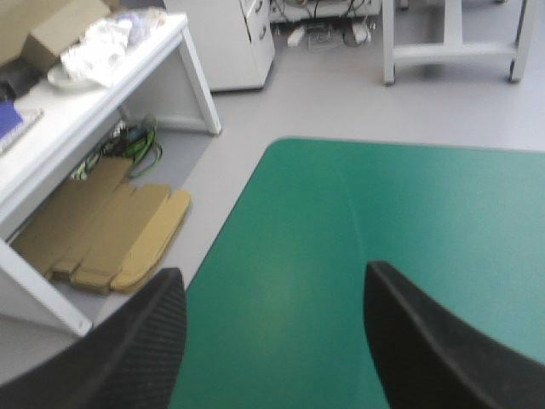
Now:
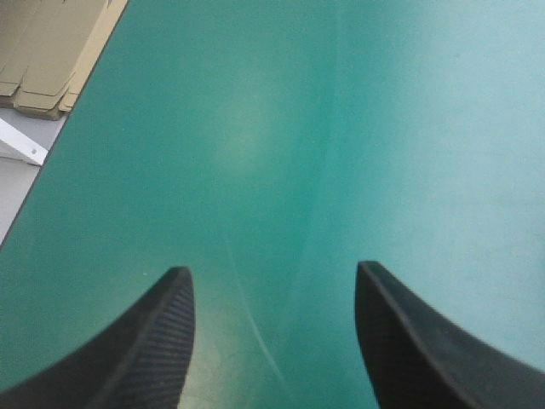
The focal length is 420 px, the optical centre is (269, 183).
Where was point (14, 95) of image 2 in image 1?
[73, 272]
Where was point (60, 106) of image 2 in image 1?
[112, 284]
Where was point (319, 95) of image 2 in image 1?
[352, 338]
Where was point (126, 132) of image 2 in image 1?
[205, 357]
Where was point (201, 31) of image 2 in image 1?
[264, 277]
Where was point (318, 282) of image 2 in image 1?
out of view
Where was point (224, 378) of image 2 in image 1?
out of view
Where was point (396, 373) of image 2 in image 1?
on the gripper
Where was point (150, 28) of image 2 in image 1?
[227, 272]
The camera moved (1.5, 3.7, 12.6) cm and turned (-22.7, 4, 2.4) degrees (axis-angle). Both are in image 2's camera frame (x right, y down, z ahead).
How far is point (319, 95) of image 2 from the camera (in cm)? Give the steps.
In image 1: (352, 338)
Lens distortion: small
Corrected for the turn = (352, 338) rotated by (22.7, -4, -2.4) degrees = (320, 162)
Disparity in y = 162 - 95 = 67 px
Pixels from centre = 162 - 183 = -21 px
Depth = (focal length * move down - pixels from centre * move ahead) / disparity = (420 * 3.7 - (-21) * 12.6) / 67 = (1554 - (-264.6)) / 67 = 1818.6 / 67 = 27.1 cm
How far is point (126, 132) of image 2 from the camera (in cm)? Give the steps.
In image 1: (205, 357)
Lens distortion: small
Corrected for the turn = (205, 357) rotated by (22.7, -4, -2.4) degrees = (184, 185)
Disparity in x = 184 - 126 = 58 px
Pixels from centre = 184 - 269 = -85 px
Depth = (focal length * move right - pixels from centre * move ahead) / disparity = (420 * 1.5 - (-85) * 12.6) / 58 = (630 - (-1071)) / 58 = 1701 / 58 = 29.3 cm
